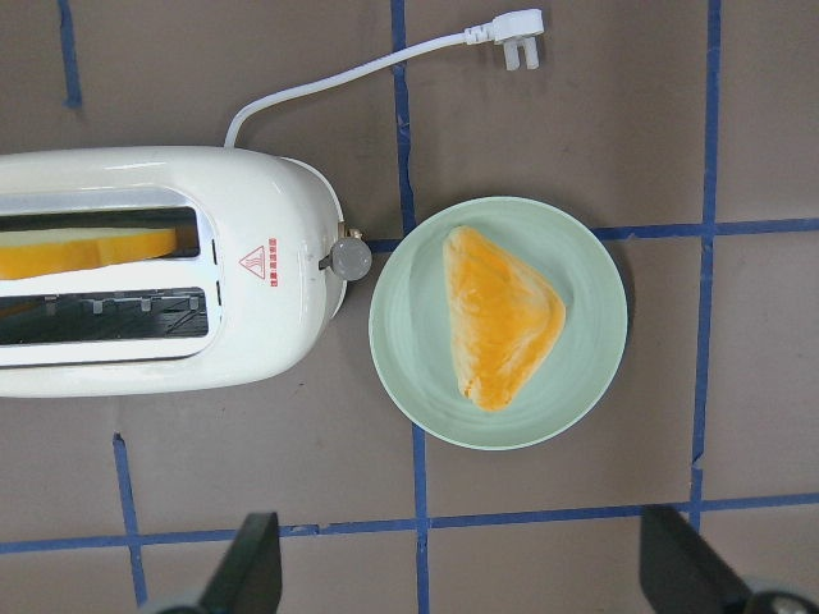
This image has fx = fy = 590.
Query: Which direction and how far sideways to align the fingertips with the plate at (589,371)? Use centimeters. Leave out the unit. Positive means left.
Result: -13.0
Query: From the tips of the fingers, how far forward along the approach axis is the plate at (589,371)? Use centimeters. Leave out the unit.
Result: 31.6
